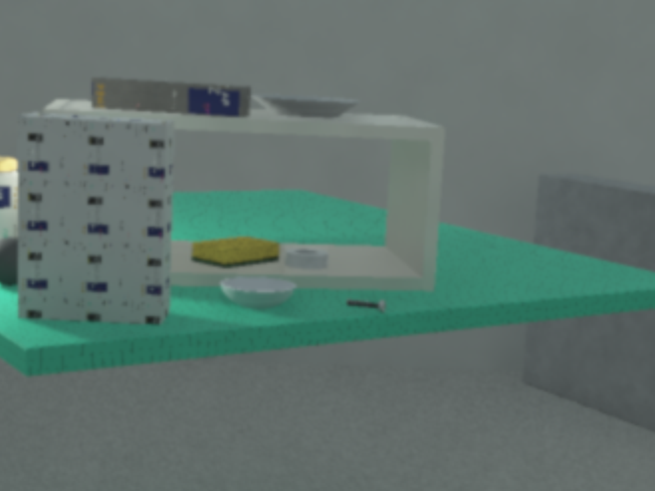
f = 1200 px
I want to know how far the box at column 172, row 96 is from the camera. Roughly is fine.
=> 1.6 metres
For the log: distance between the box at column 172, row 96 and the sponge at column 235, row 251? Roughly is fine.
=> 0.2 metres
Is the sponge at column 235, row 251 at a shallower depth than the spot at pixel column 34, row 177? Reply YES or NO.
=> NO
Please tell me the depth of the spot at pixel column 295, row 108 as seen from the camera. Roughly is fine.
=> 1.6 metres
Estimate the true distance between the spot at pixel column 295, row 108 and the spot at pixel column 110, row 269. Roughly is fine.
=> 0.4 metres
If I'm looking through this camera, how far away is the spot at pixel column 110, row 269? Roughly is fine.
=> 1.3 metres
